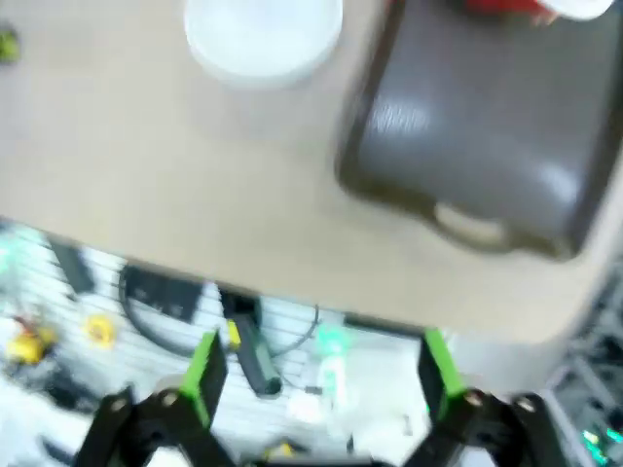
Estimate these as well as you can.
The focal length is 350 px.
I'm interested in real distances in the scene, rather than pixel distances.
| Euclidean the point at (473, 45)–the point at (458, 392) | 28 cm |
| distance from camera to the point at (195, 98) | 28 cm |
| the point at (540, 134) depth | 28 cm |
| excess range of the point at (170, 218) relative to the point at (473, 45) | 7 cm |
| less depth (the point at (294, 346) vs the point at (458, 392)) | The point at (458, 392) |
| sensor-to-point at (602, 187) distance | 28 cm |
